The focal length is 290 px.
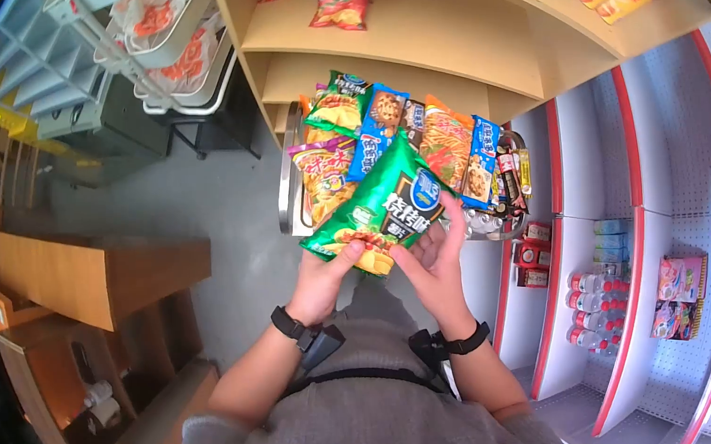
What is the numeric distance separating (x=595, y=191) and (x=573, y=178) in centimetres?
14.0

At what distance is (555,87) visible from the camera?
61.0 centimetres

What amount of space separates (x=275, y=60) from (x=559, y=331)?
1.373 meters

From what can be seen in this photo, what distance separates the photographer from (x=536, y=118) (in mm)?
996

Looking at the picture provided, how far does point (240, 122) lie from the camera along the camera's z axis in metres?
1.100

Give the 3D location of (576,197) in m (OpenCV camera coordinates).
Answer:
(0.761, -0.083, 0.786)

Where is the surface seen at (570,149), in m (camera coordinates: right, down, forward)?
(0.752, -0.259, 0.796)

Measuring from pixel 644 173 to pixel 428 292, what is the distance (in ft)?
2.323

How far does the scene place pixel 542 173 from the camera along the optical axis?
3.382 ft

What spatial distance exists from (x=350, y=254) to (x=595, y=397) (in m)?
1.275

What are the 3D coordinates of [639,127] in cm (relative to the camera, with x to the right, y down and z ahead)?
(76.1, -26.0, 46.4)

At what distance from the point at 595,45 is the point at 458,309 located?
79.7cm

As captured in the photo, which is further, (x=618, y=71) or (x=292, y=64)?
(x=292, y=64)

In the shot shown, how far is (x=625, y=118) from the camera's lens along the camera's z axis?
1.612 ft

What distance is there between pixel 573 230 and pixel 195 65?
1.309 metres

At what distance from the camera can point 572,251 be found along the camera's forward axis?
2.540 feet

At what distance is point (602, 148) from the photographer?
80.0cm

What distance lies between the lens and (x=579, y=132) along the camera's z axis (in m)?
0.803

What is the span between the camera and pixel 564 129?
79.7 centimetres
